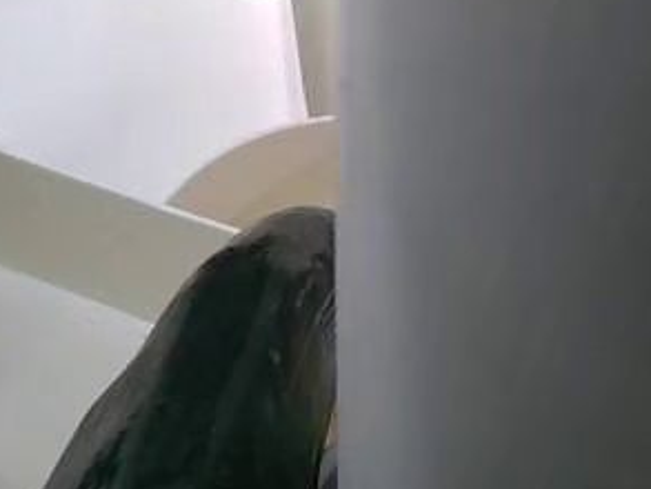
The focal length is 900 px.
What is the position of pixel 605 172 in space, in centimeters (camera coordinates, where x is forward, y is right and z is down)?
(5.0, 1.6, -0.4)

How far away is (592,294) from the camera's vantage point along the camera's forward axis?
5.4 cm

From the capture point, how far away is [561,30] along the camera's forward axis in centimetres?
4.7

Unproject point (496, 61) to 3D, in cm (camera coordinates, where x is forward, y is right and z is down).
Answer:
(5.0, 1.0, -1.0)

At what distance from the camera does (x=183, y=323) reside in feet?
0.240

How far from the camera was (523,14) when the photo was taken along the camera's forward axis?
1.90 inches

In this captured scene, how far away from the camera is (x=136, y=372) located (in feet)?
0.236

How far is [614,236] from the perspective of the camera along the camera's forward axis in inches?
2.02

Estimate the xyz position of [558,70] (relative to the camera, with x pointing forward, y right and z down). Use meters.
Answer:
(0.048, 0.013, -0.010)

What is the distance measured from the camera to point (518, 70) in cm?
4.9

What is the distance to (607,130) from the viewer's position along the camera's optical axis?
0.049m

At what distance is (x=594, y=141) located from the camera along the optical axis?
49mm
